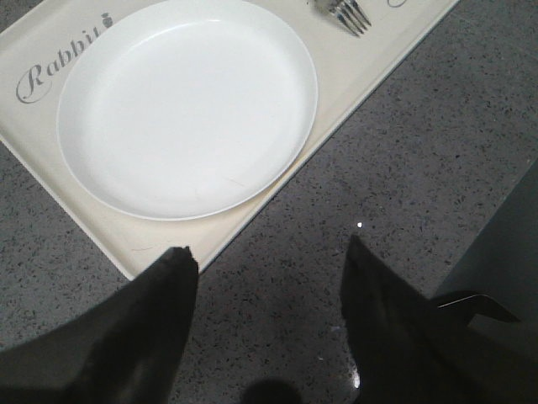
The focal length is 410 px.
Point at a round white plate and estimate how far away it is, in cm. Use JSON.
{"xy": [187, 107], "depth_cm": 30.7}
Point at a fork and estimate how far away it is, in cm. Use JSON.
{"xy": [351, 20], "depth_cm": 32.3}
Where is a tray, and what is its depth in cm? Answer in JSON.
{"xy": [42, 45], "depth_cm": 34.7}
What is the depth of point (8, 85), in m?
0.334
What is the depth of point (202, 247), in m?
0.265
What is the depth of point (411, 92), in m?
0.299
